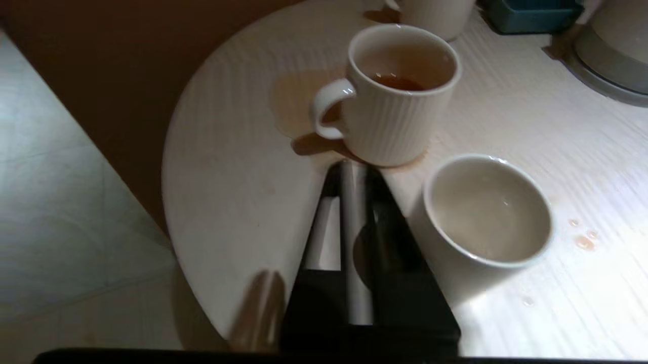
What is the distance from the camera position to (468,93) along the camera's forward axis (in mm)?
418

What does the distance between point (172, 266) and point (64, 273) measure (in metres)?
0.314

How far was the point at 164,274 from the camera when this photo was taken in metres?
1.027

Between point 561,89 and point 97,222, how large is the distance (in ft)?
4.207

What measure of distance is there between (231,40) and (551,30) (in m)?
0.483

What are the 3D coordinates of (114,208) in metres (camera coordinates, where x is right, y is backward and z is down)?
(-0.716, -1.132, 0.070)

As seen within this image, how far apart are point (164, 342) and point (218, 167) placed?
82.8cm

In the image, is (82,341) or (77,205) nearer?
(82,341)

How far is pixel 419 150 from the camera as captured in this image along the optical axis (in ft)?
1.069

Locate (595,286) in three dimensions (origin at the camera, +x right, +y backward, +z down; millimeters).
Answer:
(231, -279, 83)

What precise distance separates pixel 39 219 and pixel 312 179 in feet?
3.971

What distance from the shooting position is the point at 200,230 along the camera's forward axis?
11.16 inches

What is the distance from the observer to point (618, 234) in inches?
12.31

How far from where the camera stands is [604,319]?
0.860 feet

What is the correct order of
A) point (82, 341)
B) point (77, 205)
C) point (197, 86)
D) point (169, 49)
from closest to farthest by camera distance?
1. point (197, 86)
2. point (169, 49)
3. point (82, 341)
4. point (77, 205)

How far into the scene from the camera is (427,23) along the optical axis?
17.60 inches

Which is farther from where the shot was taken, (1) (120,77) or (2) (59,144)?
(2) (59,144)

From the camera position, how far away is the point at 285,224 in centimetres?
29.7

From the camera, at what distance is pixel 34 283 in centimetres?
98.3

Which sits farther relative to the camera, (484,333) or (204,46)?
(204,46)

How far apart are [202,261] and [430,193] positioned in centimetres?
18.3

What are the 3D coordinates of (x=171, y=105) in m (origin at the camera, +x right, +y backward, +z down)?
(-0.271, -0.593, -0.148)

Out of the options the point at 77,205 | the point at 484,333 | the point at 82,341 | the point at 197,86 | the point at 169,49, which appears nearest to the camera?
the point at 484,333
